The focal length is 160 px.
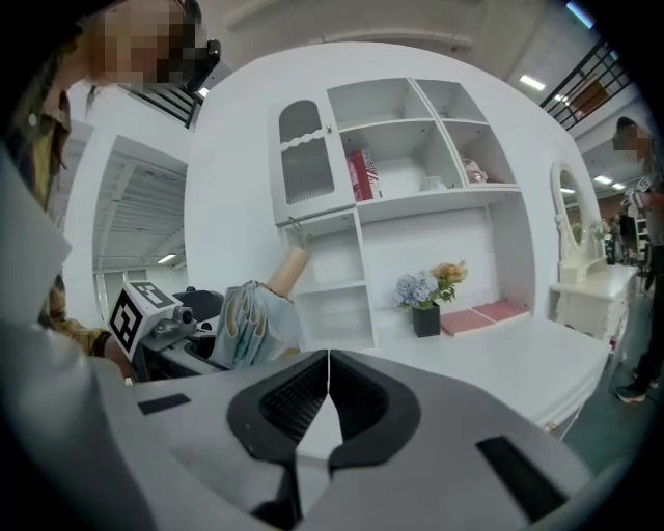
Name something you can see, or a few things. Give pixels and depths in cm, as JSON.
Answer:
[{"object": "umbrella", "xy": [247, 319], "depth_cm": 12.5}]

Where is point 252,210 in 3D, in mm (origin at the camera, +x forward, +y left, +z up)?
(843, 475, 358)

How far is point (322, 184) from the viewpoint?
49.3 centimetres

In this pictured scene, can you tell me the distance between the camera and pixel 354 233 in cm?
72.8

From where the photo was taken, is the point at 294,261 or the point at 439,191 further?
the point at 439,191

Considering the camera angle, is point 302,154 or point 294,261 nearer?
point 294,261

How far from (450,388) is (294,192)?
60.1 cm

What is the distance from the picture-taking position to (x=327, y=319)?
777mm

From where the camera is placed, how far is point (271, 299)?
151mm

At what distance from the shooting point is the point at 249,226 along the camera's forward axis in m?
0.854

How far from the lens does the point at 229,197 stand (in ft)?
2.890

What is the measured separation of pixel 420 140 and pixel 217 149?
1420mm

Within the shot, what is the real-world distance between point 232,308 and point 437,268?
625 mm

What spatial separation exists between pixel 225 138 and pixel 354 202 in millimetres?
1300

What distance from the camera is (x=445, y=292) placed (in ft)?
1.708

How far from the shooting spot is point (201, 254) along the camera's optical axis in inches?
38.29

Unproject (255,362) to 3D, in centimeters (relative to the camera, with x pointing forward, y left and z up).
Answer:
(12.7, 7.2, -8.7)

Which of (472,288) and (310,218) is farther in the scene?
(472,288)
